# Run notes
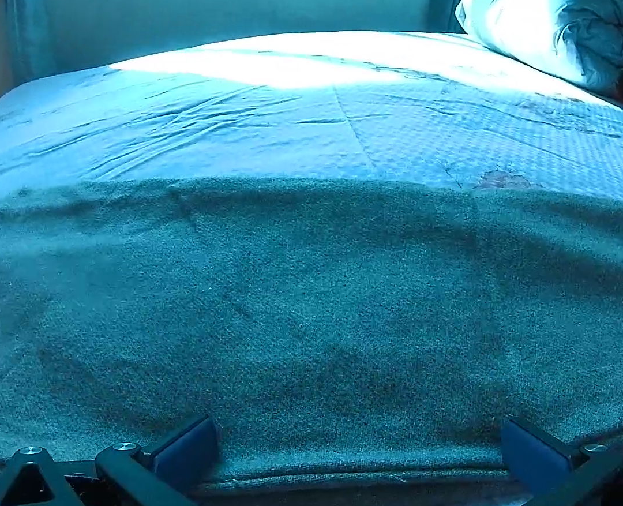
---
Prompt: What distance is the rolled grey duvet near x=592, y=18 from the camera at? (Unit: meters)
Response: 0.559

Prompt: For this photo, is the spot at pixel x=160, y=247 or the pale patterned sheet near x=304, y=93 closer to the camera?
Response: spot at pixel x=160, y=247

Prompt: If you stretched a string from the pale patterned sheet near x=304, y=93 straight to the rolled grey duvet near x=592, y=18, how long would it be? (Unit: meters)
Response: 0.544

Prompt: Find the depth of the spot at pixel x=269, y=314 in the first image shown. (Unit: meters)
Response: 0.176

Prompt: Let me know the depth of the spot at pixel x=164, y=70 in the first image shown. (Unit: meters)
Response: 0.774

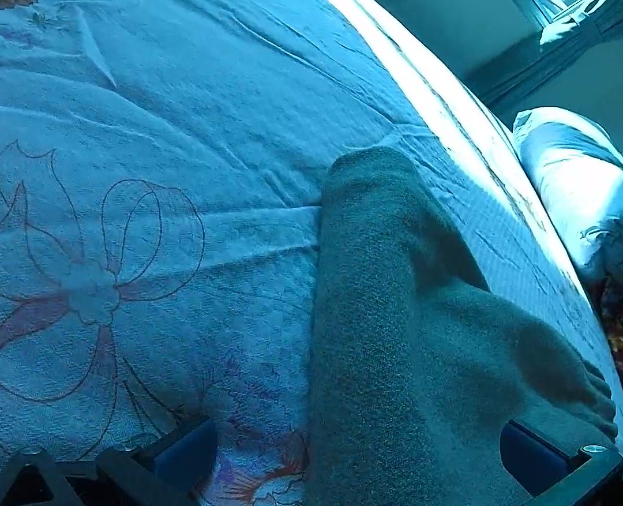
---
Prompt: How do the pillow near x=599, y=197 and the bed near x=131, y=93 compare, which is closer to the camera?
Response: bed

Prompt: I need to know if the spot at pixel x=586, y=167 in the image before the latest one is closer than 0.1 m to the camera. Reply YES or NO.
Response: NO

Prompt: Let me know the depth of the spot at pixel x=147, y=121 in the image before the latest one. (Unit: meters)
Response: 0.452

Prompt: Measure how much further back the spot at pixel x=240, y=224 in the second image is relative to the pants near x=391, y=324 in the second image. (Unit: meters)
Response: 0.040

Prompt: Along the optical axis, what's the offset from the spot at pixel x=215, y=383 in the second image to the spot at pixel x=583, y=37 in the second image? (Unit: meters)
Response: 1.232

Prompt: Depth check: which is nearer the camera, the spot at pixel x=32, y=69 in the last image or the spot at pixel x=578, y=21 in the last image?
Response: spot at pixel x=32, y=69 in the last image

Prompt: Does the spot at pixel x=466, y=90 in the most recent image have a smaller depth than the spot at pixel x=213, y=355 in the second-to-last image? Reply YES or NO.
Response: NO

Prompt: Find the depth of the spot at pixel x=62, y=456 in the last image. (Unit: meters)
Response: 0.090

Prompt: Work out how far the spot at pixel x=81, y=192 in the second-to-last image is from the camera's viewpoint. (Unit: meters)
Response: 0.268

